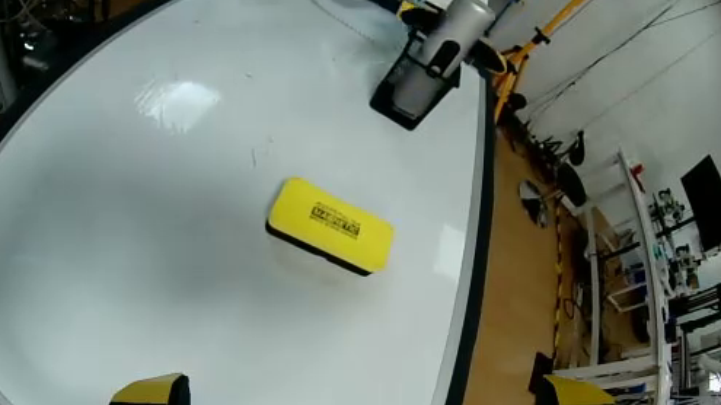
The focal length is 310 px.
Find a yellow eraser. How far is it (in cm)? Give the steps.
Pixel: (308, 219)
Opposite edges: (275, 200), (386, 256)
Apparent size = √((386 - 275)² + (256 - 200)²) = 124 px
Real size ≈ 10.8 cm
Depth = focal length × real size / apparent size = 310 × 10.8 / 124 = 27.0 cm
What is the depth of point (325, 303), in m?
0.263
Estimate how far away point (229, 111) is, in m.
0.286
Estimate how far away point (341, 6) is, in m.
0.467
